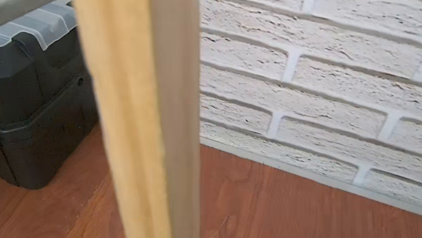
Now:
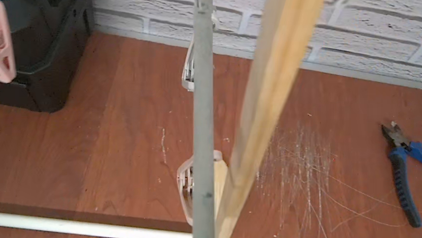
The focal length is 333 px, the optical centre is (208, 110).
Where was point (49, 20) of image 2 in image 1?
[44, 80]
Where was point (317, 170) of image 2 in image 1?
out of view
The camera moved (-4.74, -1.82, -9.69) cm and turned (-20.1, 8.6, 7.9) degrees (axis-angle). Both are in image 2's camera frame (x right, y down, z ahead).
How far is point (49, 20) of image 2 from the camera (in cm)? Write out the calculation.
In image 1: (44, 80)
Lens distortion: small, but non-square pixels can throw off triangulation
Depth by eye ≈ 40.1 cm
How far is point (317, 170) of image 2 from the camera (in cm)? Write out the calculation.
In image 1: out of view, so can't triangulate
Depth by eye ≈ 50.6 cm
